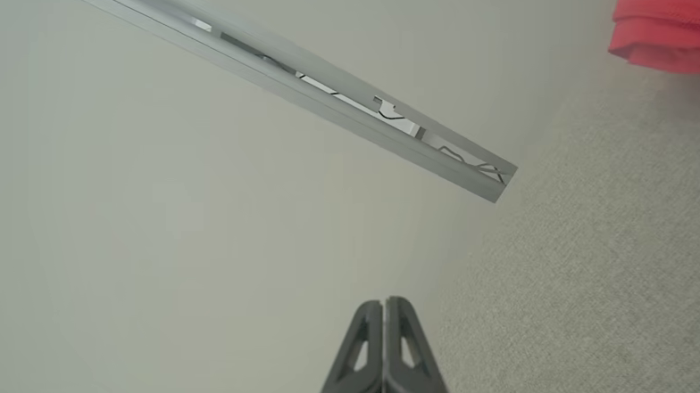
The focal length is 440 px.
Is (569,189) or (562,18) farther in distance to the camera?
(562,18)

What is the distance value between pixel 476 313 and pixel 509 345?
2.69 inches

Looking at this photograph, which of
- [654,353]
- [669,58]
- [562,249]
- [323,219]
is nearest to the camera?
[654,353]

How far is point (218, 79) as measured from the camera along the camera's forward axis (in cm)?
70.2

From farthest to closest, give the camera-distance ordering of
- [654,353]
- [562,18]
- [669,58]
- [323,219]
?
[323,219] > [562,18] > [669,58] > [654,353]

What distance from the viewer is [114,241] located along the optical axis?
78.8 cm

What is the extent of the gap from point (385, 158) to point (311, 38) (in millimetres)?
199

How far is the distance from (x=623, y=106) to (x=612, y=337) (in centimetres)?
16.6

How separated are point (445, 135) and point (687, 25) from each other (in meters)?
0.509

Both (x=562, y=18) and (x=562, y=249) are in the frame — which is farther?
(x=562, y=18)

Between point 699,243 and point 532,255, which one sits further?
point 532,255

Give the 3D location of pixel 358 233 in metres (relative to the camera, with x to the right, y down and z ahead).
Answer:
(0.014, 0.063, 0.756)

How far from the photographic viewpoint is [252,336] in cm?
83.1

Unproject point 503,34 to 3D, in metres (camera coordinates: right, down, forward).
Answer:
(0.215, -0.225, 0.646)

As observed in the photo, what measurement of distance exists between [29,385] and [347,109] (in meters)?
0.865

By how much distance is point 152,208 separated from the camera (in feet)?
2.516

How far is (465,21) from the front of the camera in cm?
64.6

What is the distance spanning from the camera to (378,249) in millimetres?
760

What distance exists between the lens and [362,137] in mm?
712

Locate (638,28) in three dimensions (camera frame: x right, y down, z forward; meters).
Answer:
(0.137, -0.080, 0.213)

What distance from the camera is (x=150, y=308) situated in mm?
825

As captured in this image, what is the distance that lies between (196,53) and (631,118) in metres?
0.599

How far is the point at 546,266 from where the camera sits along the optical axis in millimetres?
275
